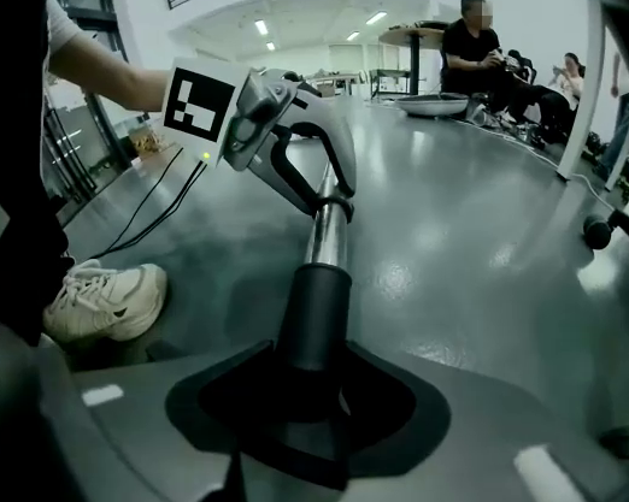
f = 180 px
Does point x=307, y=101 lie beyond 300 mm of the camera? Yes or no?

no

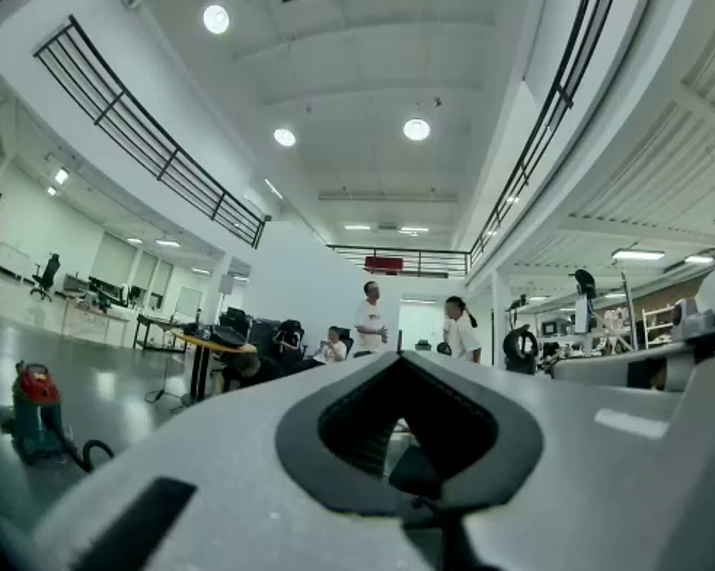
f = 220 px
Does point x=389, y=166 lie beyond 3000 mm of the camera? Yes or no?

yes

